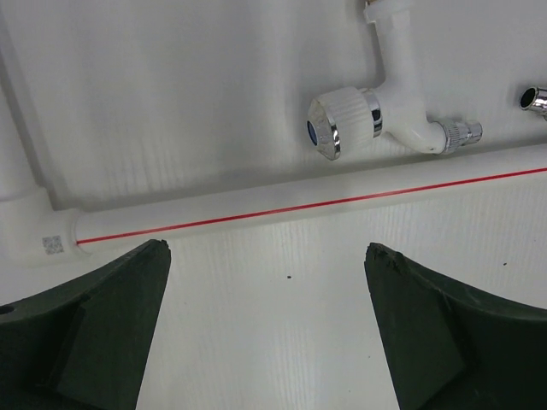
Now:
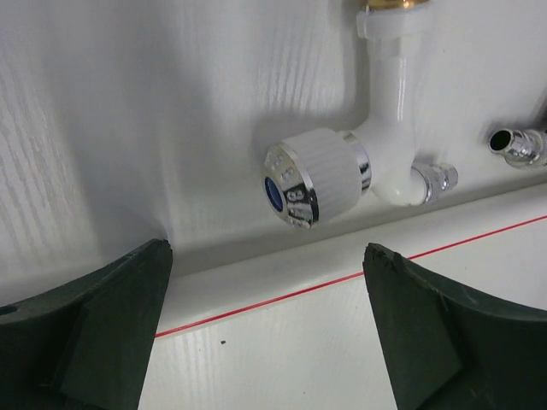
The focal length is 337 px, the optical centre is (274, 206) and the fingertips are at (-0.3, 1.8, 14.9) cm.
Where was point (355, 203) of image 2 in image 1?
[370, 143]
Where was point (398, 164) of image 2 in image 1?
[411, 114]
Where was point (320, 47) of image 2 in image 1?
[342, 34]
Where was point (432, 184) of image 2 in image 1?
[452, 135]
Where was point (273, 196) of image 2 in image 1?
[312, 134]
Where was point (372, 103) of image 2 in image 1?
[385, 68]
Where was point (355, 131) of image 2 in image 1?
[375, 88]
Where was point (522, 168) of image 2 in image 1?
out of view
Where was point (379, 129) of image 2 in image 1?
[391, 86]
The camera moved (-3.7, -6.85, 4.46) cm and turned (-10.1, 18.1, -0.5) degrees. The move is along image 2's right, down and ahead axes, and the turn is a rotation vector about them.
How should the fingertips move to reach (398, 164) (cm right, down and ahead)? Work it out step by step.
In image 1: (411, 114)
Lens distortion: small
Corrected for the turn = (411, 114) rotated by (10.1, -18.1, 0.5) degrees = (303, 56)
Shift in y = 56 − 164 = -108 px
Pixels from centre = 56 − 206 = -150 px
Depth = (focal length × move down − pixels from centre × move ahead) ÷ shift = (337 × (-6.85) − (-150) × 4.46) ÷ (-108) = (-2308.45 − (-669)) ÷ (-108) = -1639.45 ÷ (-108) = 15.2 cm
Right of the camera = (x − centre x) × depth ÷ focal length = (398 − 274) × 15.2 ÷ 337 = 5.6 cm
Down from the camera = (y − centre y) × depth ÷ focal length = (164 − 206) × 15.2 ÷ 337 = -1.9 cm
Offset = (right, down, depth) − fingertips = (5.6, -1.9, 15.2) − (-0.3, 1.8, 14.9) = (5.9, -3.7, 0.3) cm
Would closing now pinch that exact spot? no
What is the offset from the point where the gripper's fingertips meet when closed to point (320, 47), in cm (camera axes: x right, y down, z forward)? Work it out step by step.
In image 1: (342, 34)
Lens distortion: small
Corrected for the turn = (342, 34) rotated by (10.1, -18.1, 0.5) degrees = (238, -46)
Shift in y = -46 − 47 = -93 px
Pixels from centre = -46 − 206 = -252 px
Depth = (focal length × move down − pixels from centre × move ahead) ÷ shift = (337 × (-6.85) − (-252) × 4.46) ÷ (-93) = (-2308.45 − (-1123.92)) ÷ (-93) = -1184.53 ÷ (-93) = 12.7 cm
Right of the camera = (x − centre x) × depth ÷ focal length = (320 − 274) × 12.7 ÷ 337 = 1.7 cm
Down from the camera = (y − centre y) × depth ÷ focal length = (47 − 206) × 12.7 ÷ 337 = -6.0 cm
Offset = (right, down, depth) − fingertips = (1.7, -6.0, 12.7) − (-0.3, 1.8, 14.9) = (2.0, -7.8, -2.2) cm
Would closing now pinch that exact spot? no
